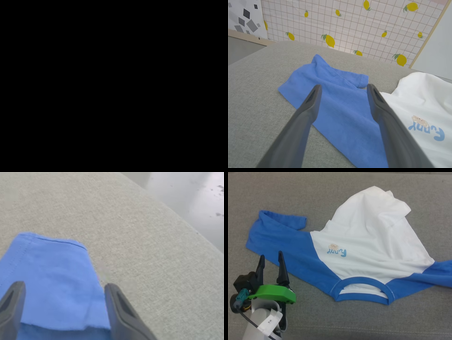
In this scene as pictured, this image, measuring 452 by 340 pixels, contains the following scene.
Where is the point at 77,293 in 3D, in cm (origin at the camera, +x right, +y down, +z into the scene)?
(-2.7, 3.1, 16.4)

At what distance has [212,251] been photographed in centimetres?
25.6

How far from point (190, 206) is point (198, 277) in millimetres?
813

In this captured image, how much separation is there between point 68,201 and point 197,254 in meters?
0.17

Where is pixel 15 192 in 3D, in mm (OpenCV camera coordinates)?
(-133, -91, 270)

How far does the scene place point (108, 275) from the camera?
20.5 centimetres

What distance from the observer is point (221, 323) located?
194 mm

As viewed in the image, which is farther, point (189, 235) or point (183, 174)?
point (183, 174)

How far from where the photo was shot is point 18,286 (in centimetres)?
9.3

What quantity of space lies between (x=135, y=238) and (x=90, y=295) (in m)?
0.11

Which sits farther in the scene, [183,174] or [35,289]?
[183,174]

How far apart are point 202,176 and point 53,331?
1181 mm

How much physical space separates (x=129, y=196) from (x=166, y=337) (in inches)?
8.00

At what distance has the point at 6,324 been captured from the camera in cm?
7.2

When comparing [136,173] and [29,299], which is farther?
[136,173]

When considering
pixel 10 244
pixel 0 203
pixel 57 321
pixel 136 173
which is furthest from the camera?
pixel 136 173

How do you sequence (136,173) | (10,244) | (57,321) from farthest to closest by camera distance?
1. (136,173)
2. (10,244)
3. (57,321)

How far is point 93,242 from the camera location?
232 mm

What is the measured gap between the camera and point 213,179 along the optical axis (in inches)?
44.56

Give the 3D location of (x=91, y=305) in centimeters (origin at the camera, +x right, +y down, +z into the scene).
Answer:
(-1.5, 3.8, 15.7)

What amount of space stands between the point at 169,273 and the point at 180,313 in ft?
0.14

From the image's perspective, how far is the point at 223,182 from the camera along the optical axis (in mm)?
1124

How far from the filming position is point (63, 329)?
14.0 cm
